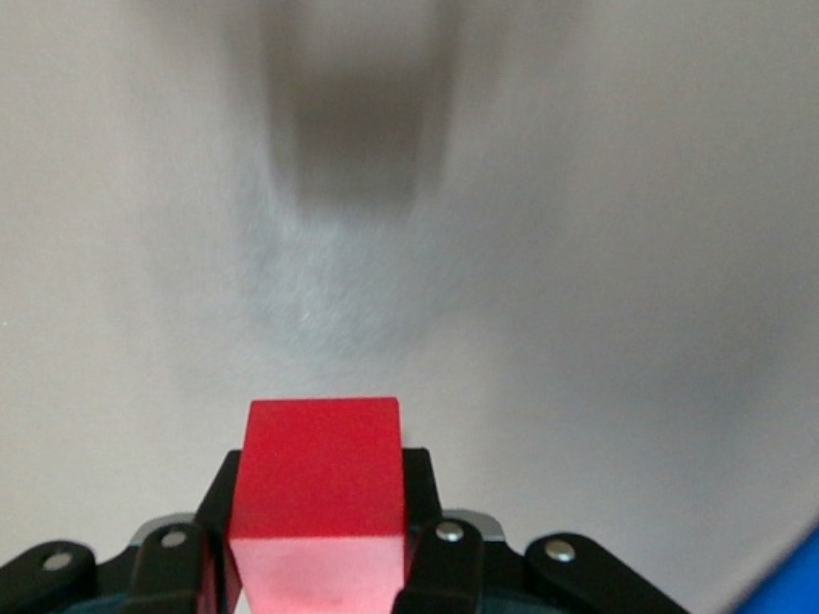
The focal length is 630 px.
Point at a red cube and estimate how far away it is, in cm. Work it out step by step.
Pixel: (317, 529)
Endpoints: (232, 508), (404, 505)
Span in pixels = sqrt((404 - 232)^2 + (508 - 505)^2) = 172 px
Actual span: about 3.6 cm
Distance = focal length * actual span / span in pixels = 630 * 3.6 / 172 = 13.2 cm
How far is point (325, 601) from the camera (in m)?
0.138
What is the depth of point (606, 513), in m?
0.307
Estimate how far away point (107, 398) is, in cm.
24.9
